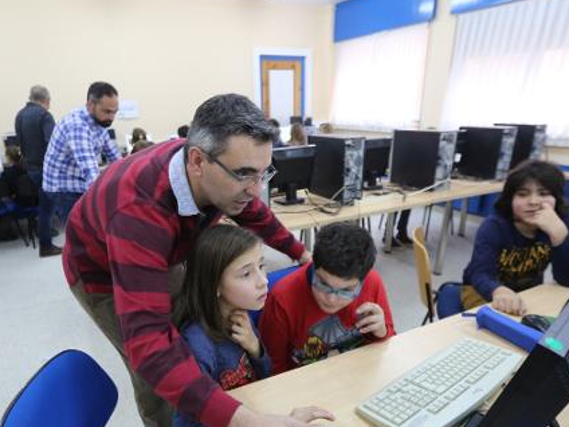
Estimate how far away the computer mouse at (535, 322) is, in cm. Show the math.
Edges: (523, 316), (549, 326)
Physical size ≈ 8.3 cm
Apparent size = √((549 − 523)² + (326 − 316)²) = 28 px
Focal length ≈ 380 px
Depth = focal length × physical size ÷ apparent size = 380 × 8.3 ÷ 28 = 112.6 cm
